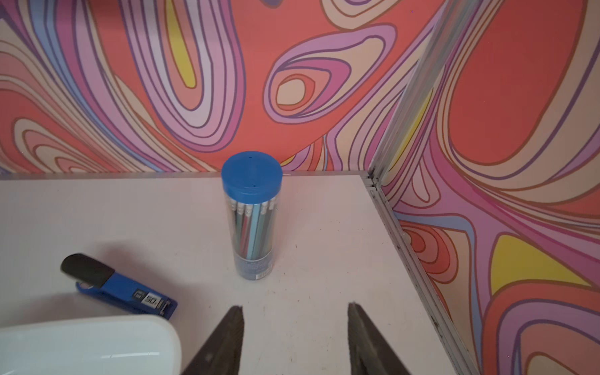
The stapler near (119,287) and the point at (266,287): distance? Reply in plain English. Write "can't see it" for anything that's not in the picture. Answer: From the stapler near (119,287) to the point at (266,287) it is 20.3 cm.
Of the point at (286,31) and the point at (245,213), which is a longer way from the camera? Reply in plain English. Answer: Measured from the camera, the farther of the point at (286,31) and the point at (245,213) is the point at (286,31).
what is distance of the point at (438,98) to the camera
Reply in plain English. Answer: From the lens, the point at (438,98) is about 42.2 cm away.
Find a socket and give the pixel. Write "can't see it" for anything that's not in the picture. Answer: can't see it
